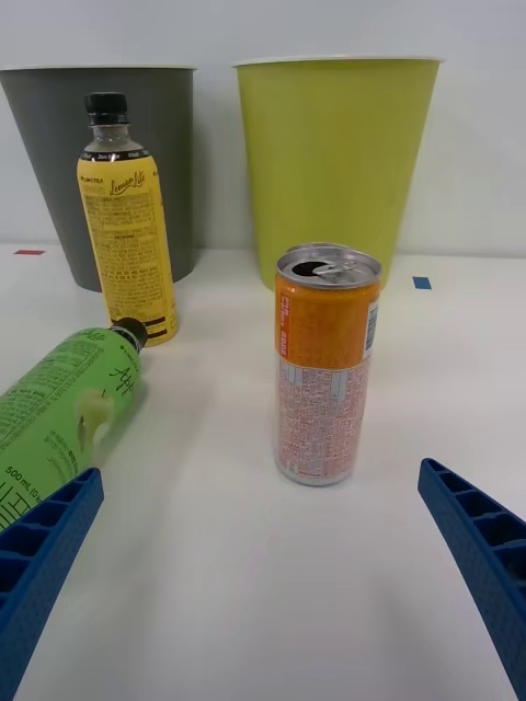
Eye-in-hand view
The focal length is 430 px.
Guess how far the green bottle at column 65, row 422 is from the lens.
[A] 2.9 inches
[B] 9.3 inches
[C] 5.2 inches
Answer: B
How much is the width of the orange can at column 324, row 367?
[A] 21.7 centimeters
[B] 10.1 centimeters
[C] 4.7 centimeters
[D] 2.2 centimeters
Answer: C
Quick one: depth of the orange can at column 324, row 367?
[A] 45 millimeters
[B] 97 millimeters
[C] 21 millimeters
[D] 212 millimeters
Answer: D
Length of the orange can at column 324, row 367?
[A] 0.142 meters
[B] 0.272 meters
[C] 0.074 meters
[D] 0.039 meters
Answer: A
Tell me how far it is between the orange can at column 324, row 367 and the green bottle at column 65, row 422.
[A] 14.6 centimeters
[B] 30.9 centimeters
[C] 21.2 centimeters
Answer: A
